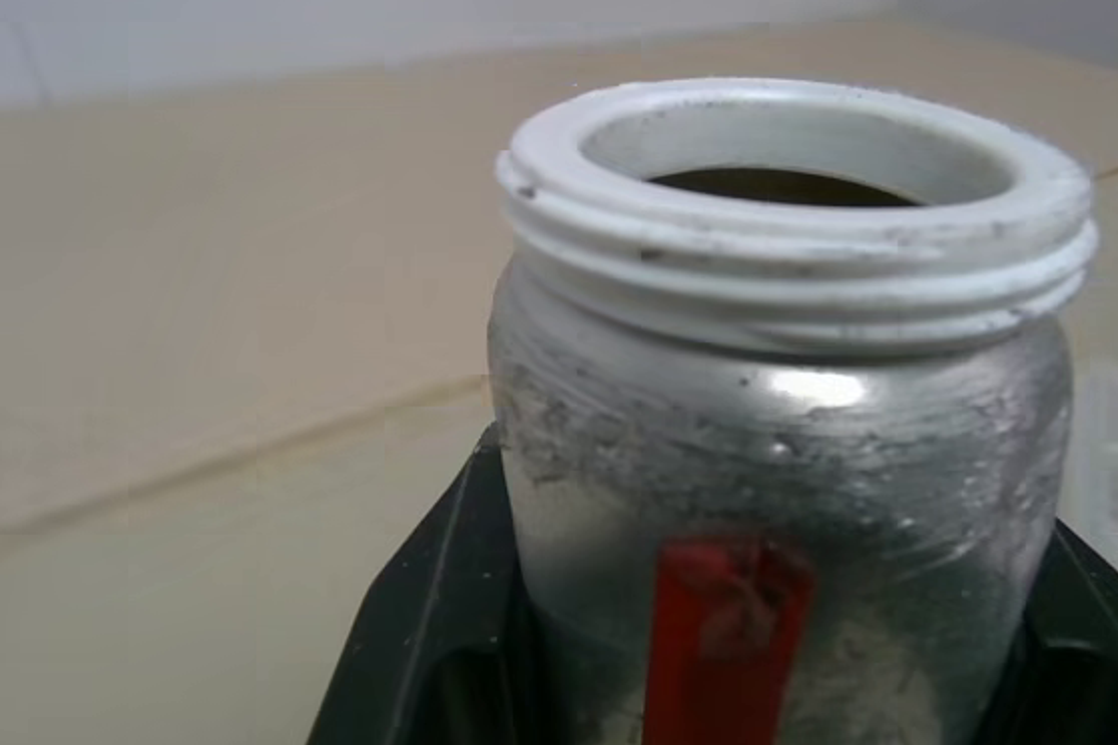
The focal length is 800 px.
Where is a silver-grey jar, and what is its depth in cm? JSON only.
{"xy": [838, 379], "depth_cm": 5.2}
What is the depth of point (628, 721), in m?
0.060
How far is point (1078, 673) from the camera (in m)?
0.060
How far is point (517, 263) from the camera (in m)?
0.059
